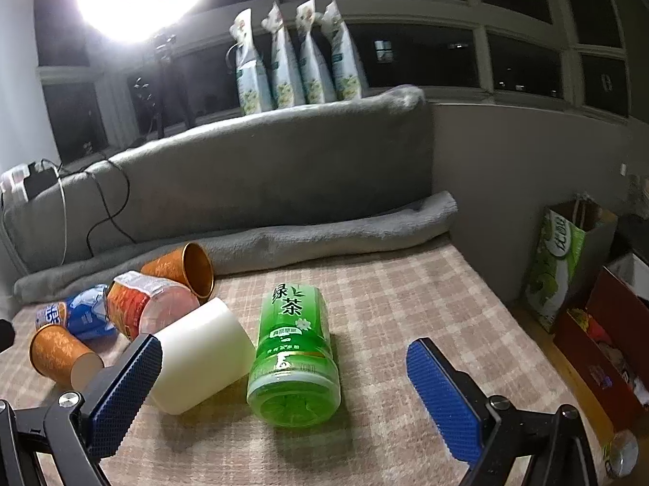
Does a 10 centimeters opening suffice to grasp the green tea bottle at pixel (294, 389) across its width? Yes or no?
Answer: Yes.
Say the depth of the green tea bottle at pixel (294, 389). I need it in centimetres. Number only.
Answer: 16.6
